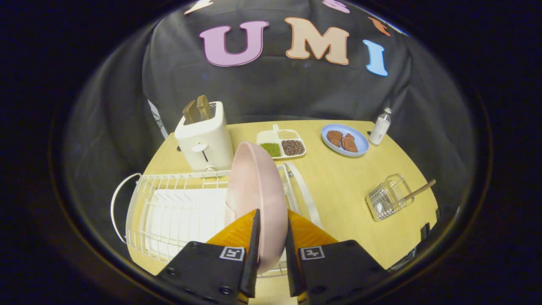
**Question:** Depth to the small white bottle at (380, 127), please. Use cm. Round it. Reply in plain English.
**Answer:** The distance from the camera to the small white bottle at (380, 127) is 46cm.

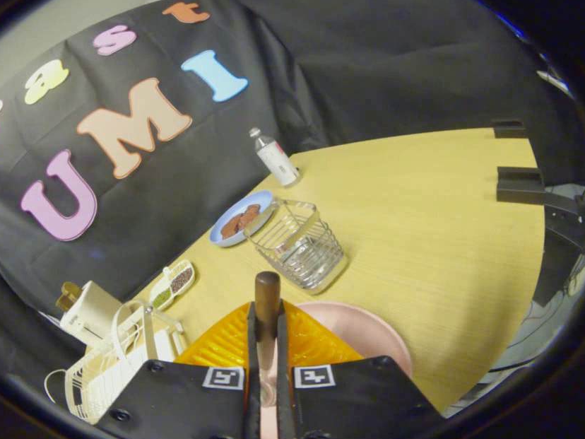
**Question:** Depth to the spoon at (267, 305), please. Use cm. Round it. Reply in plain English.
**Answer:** The distance from the camera to the spoon at (267, 305) is 11cm.

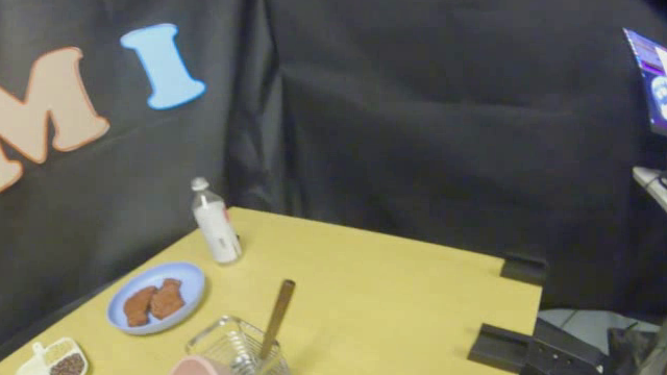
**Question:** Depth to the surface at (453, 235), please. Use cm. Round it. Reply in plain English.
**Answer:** The distance from the camera to the surface at (453, 235) is 111cm.

